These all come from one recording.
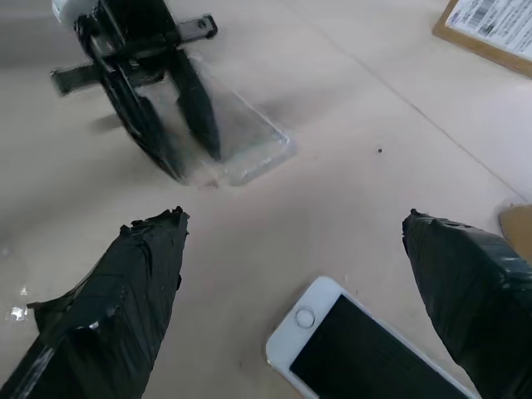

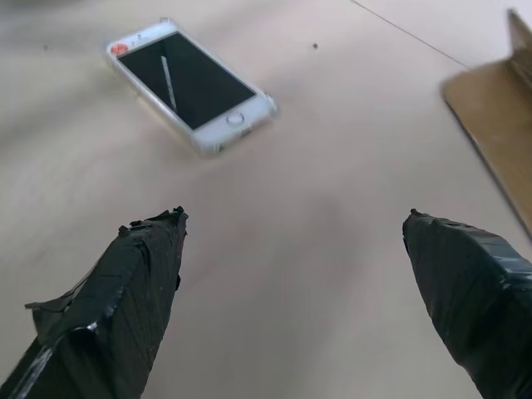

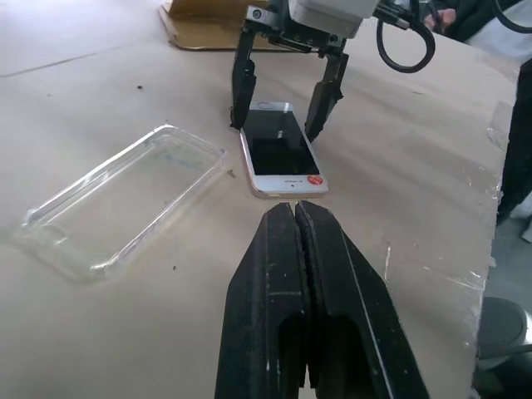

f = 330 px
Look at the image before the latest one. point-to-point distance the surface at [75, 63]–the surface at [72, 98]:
3 centimetres
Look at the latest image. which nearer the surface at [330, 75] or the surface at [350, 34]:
the surface at [350, 34]
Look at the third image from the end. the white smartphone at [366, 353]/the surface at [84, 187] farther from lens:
the surface at [84, 187]
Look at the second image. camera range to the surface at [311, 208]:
16 centimetres
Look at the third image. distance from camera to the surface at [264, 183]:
22 centimetres
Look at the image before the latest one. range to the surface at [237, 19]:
25 centimetres
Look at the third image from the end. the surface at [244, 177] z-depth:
21 centimetres
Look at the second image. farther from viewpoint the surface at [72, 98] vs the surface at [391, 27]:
the surface at [391, 27]
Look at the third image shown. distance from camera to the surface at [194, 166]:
22 centimetres
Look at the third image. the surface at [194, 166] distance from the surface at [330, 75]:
12 centimetres
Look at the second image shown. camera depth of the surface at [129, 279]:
6 centimetres
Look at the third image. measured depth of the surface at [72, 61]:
28 centimetres
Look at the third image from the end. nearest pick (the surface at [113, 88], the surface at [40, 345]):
the surface at [40, 345]
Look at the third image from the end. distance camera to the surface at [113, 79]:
19 centimetres
